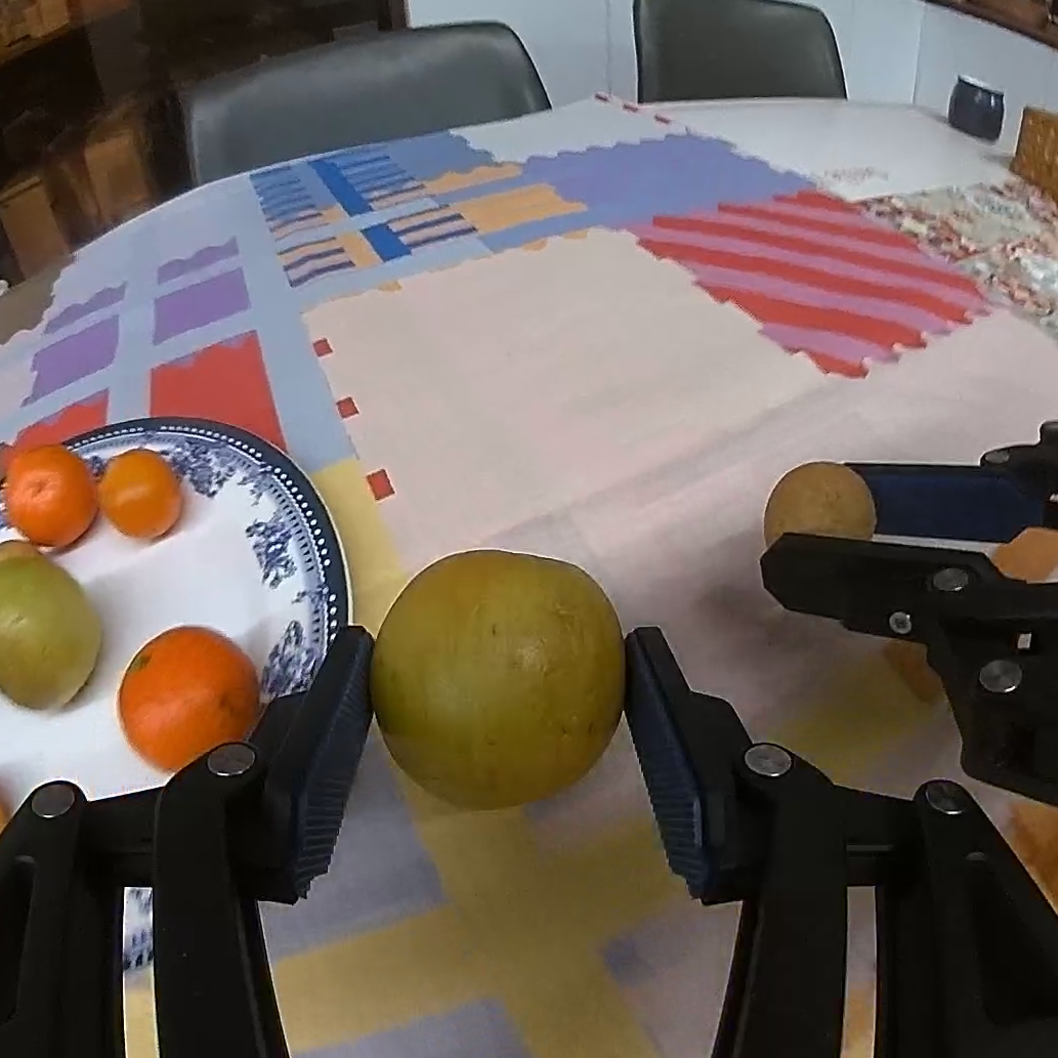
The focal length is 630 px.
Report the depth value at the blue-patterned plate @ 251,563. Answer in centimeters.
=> Roughly 19.1 cm.
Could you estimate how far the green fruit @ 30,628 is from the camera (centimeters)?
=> Roughly 14.0 cm.
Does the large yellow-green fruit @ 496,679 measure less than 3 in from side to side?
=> Yep.
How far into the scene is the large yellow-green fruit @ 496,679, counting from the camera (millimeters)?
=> Roughly 99 mm.
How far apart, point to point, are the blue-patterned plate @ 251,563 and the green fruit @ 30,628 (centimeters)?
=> Roughly 7.6 cm.
